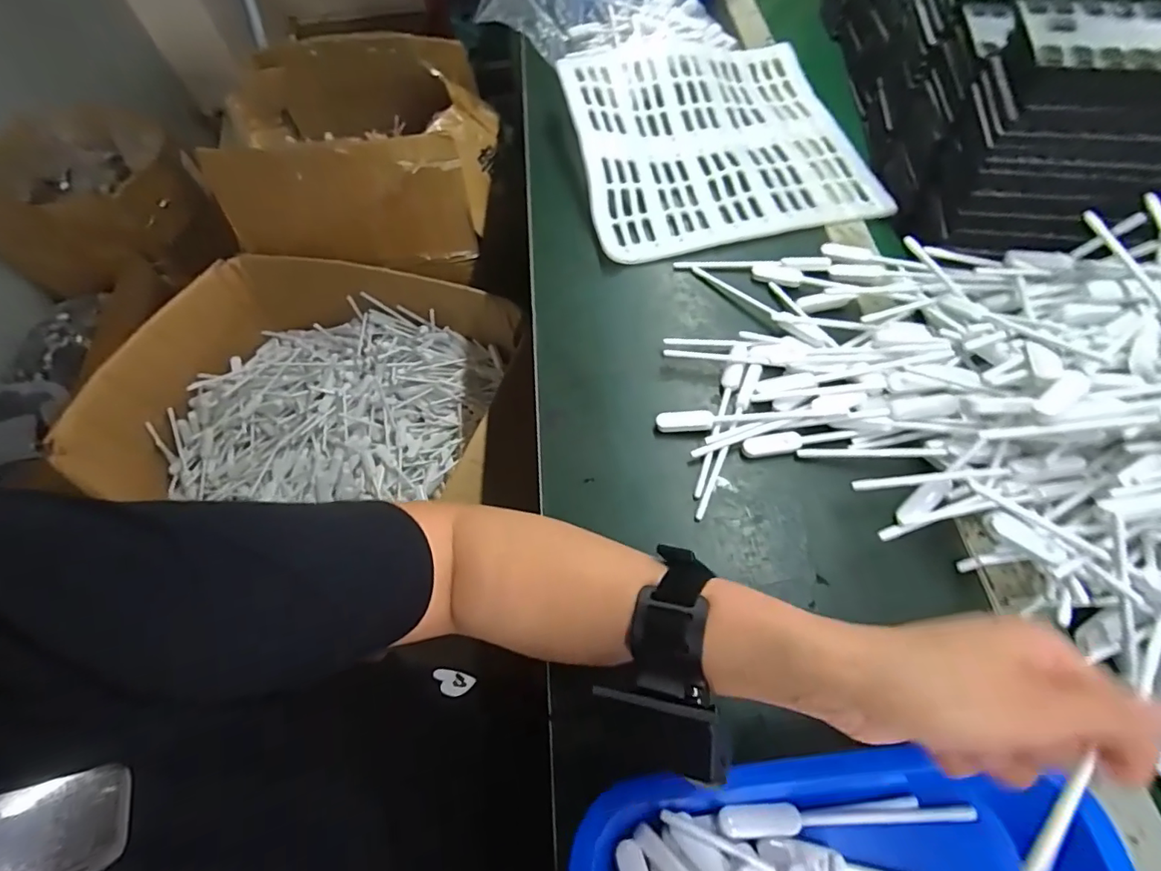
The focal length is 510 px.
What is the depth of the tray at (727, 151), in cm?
56.8
